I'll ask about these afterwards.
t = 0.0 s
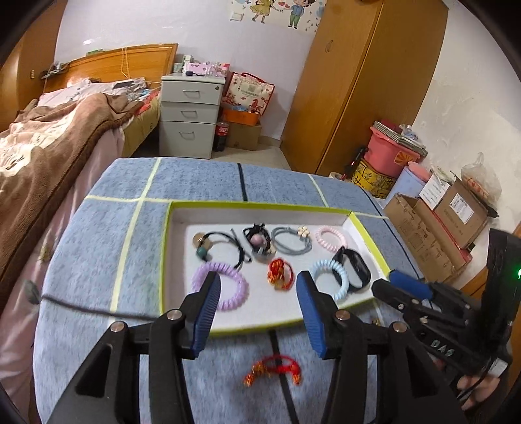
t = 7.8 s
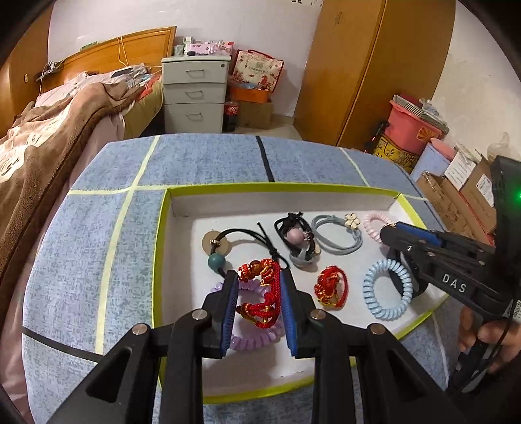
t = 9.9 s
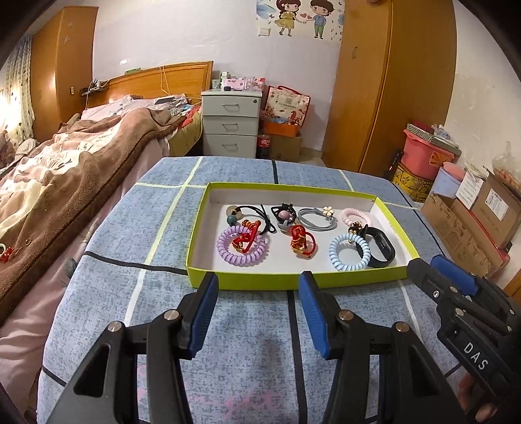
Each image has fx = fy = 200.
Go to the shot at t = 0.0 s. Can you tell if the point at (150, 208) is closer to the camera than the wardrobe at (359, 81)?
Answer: Yep.
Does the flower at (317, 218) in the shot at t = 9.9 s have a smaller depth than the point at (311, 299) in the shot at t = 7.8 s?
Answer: Nope.
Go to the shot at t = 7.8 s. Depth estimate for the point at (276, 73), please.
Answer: 1150 mm.
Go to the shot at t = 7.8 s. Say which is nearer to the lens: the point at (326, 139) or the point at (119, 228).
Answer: The point at (119, 228).
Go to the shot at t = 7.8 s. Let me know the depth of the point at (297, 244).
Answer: 162 mm.
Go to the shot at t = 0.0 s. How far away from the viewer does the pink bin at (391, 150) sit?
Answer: 828 mm.
